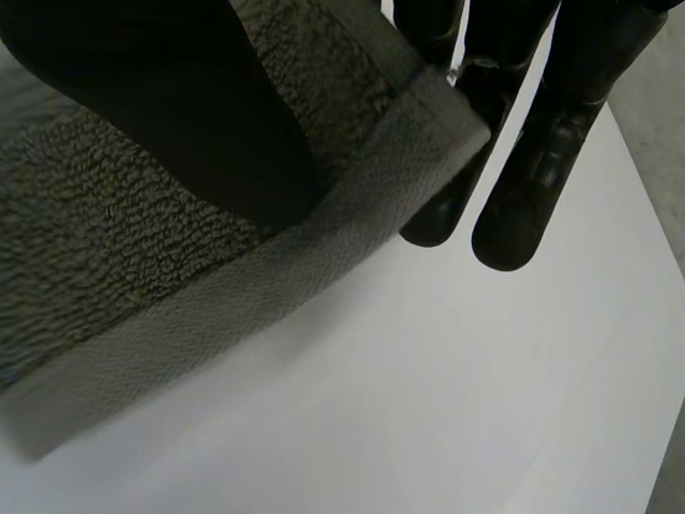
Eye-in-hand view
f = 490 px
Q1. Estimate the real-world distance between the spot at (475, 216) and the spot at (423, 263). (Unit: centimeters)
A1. approximately 7 centimeters

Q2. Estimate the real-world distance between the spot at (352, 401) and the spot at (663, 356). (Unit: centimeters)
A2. approximately 42 centimeters

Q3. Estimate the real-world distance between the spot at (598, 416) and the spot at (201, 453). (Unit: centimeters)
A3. approximately 32 centimeters

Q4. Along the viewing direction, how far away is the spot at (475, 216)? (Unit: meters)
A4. approximately 0.32 meters

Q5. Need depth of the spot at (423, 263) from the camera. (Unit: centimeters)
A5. approximately 28 centimeters

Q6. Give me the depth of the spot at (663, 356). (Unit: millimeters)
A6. approximately 486 millimeters

